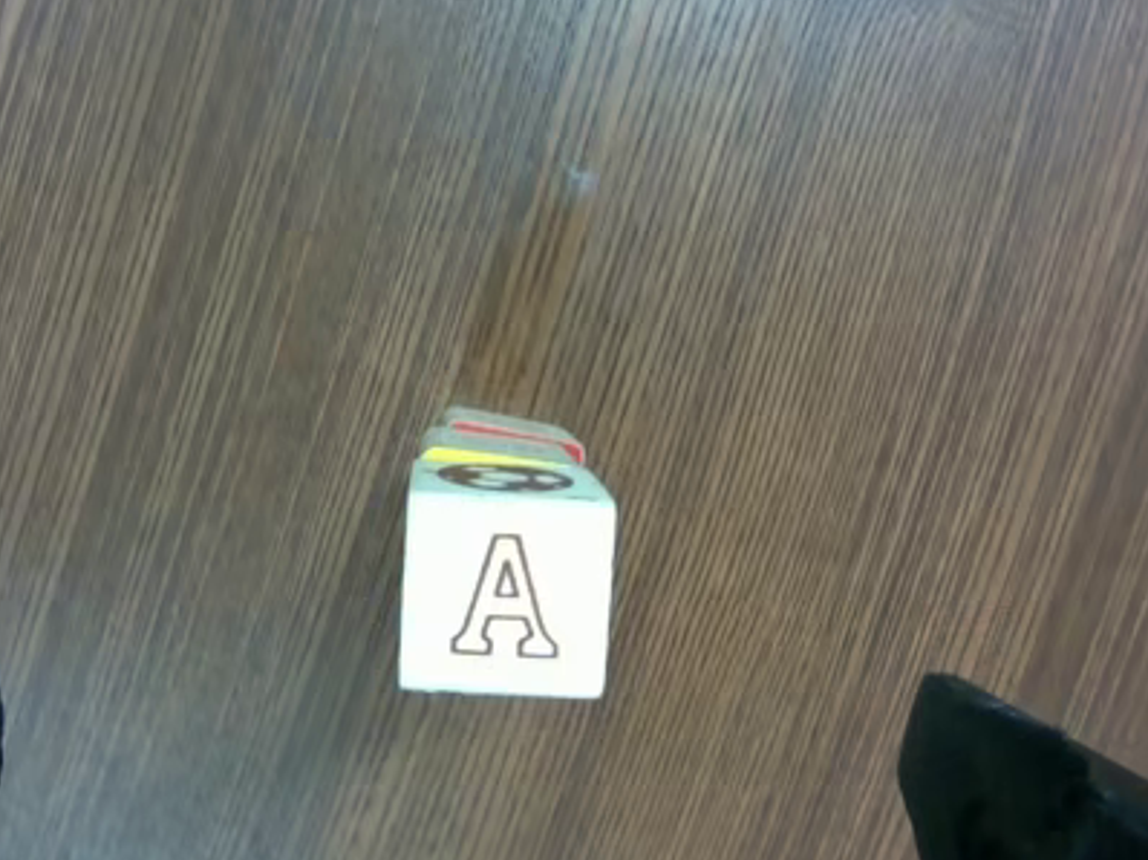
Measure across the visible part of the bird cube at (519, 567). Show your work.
True span: about 3.1 cm
Opposite edges: (404, 560), (611, 573)
Span in the image = sqrt((611 - 404)^2 + (573 - 560)^2) = 207 px
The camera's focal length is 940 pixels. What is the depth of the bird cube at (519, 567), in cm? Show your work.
Depth = focal length * true span / span in the image = 940 * 3.1 / 207 = 14.1 cm
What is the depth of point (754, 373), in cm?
22.4
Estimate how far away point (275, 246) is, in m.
0.219
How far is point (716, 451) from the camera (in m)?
0.225
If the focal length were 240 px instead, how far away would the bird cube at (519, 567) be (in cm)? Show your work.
Depth = focal length * true span / span in the image = 240 * 3.1 / 207 = 3.6 cm
